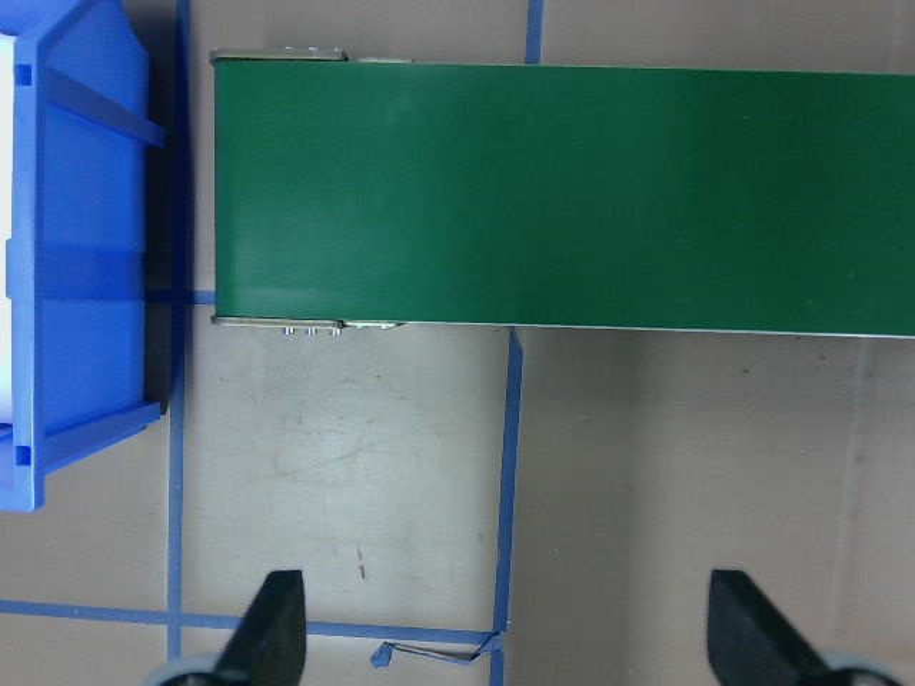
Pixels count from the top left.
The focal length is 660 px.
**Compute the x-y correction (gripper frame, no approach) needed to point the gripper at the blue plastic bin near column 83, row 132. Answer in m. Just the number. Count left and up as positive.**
(+0.228, +0.153)

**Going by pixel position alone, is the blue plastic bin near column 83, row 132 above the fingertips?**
yes

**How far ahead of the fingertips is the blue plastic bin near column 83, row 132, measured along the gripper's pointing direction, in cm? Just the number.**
23.1

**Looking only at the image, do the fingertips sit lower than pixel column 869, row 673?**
no

